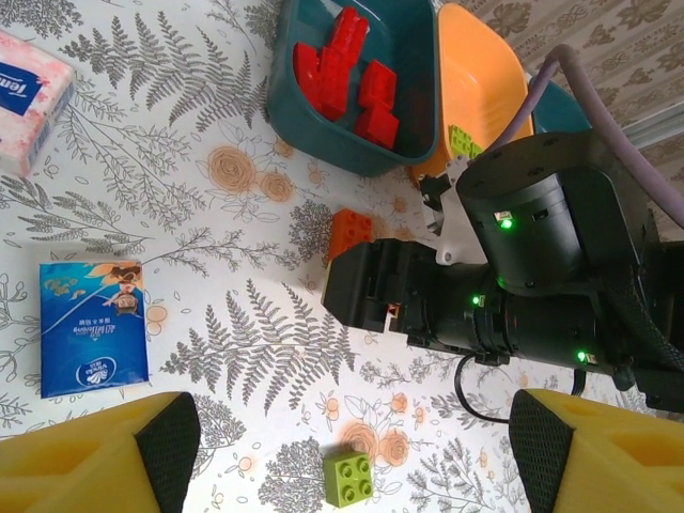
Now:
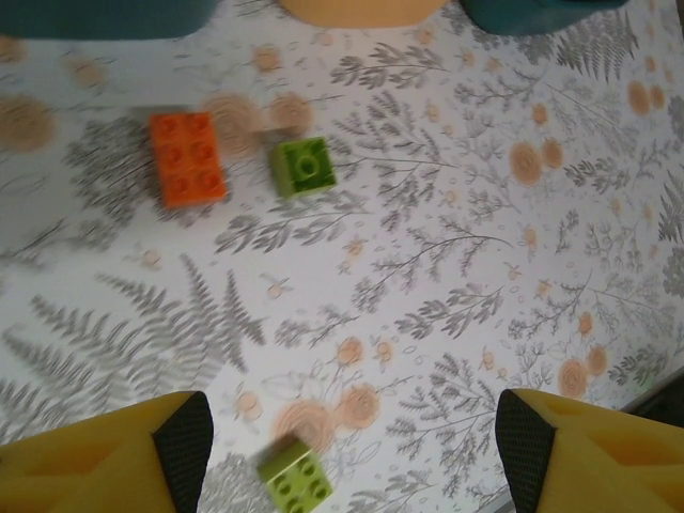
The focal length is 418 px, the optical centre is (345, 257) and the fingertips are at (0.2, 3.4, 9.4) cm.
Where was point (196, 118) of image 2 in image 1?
[365, 218]
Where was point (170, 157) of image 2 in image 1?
[347, 233]
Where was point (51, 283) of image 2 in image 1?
[259, 275]
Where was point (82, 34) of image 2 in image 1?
[321, 156]
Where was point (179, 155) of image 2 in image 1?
[352, 234]
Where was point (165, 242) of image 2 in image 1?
[321, 279]
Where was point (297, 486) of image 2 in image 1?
[355, 476]
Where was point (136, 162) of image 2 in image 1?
[321, 230]
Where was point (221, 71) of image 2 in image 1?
[376, 201]
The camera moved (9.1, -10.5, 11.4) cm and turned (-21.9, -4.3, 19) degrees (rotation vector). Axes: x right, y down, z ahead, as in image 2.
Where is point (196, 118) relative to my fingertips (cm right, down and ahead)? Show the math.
In image 1: (365, 218)
Lens distortion: small
With the camera's turn undone = (365, 218) rotated by (21.9, 4.3, -19) degrees = (356, 33)
Shift in x = 356 - 196 = 160 px
Pixels from centre = 356 - 345 = 11 px
Depth = (focal length * move right - pixels from centre * move ahead) / shift = (418 * 9.1 - 11 * 11.4) / 160 = (3803.8 - 125.4) / 160 = 3678.4 / 160 = 23.0 cm
Right of the camera = (x - centre x) * depth / focal length = (196 - 345) * 23.0 / 418 = -8.2 cm
Down from the camera = (y - centre y) * depth / focal length = (118 - 257) * 23.0 / 418 = -7.6 cm
Offset = (right, down, depth) - fingertips = (-8.2, -7.6, 23.0) - (0.2, 3.4, 9.4) = (-8.4, -11.0, 13.6) cm
Is that point where the fingertips would close? no
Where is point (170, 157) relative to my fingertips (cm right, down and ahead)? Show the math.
In image 1: (347, 233)
Lens distortion: small
With the camera's turn undone = (347, 233) rotated by (21.9, 4.3, -19) degrees = (343, 59)
Shift in x = 343 - 170 = 173 px
Pixels from centre = 343 - 345 = -2 px
Depth = (focal length * move right - pixels from centre * move ahead) / shift = (418 * 9.1 - (-2) * 11.4) / 173 = (3803.8 - (-22.8)) / 173 = 3826.6 / 173 = 22.1 cm
Right of the camera = (x - centre x) * depth / focal length = (170 - 345) * 22.1 / 418 = -9.3 cm
Down from the camera = (y - centre y) * depth / focal length = (157 - 257) * 22.1 / 418 = -5.3 cm
Offset = (right, down, depth) - fingertips = (-9.3, -5.3, 22.1) - (0.2, 3.4, 9.4) = (-9.5, -8.7, 12.7) cm
Is that point where the fingertips would close? no
